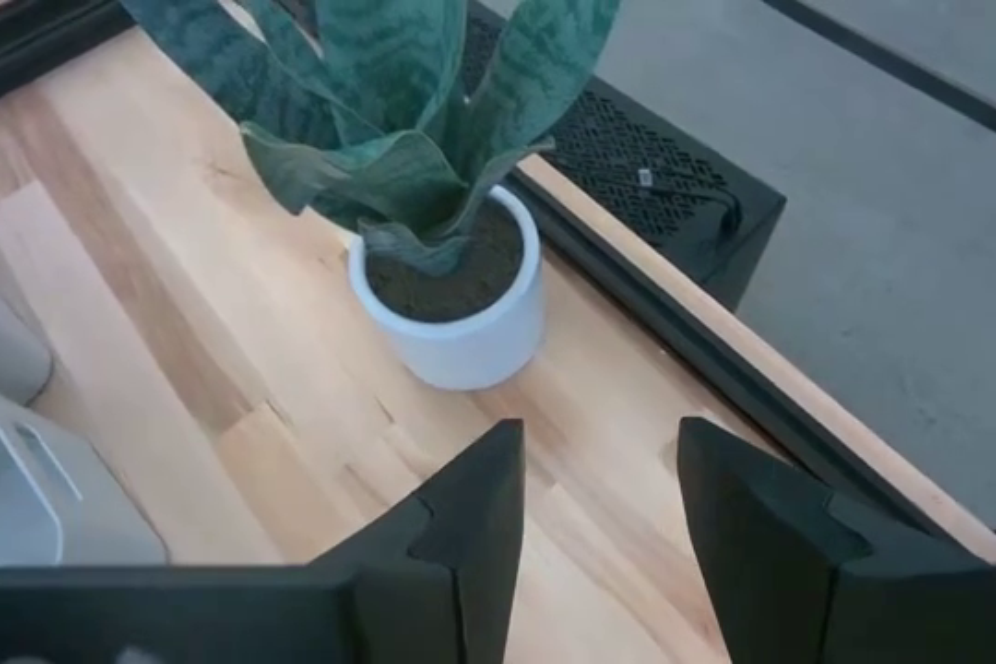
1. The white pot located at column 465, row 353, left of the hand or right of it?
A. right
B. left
B
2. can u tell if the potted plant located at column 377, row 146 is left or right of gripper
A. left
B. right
A
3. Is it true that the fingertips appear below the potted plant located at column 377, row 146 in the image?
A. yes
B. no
A
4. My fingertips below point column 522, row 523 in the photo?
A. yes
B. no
B
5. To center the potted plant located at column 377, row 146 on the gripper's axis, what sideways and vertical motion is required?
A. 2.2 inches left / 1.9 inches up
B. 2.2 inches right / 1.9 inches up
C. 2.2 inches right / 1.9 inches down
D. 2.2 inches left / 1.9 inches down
A
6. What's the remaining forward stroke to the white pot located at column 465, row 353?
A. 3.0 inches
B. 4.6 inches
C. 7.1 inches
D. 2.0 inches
C
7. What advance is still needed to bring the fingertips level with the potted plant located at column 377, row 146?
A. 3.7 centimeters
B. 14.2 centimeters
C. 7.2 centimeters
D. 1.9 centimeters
C
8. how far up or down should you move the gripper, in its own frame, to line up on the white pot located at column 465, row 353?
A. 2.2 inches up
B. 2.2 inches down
B
